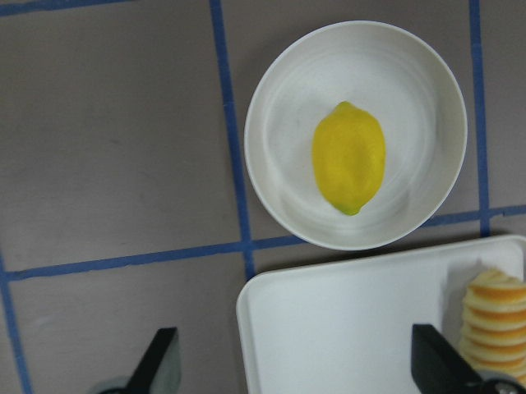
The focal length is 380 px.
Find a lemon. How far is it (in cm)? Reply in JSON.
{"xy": [348, 143], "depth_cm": 29.9}
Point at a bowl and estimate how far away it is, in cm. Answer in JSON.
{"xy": [375, 66], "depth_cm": 34.6}
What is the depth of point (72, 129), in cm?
34.8
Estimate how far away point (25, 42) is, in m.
0.33
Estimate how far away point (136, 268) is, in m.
0.37
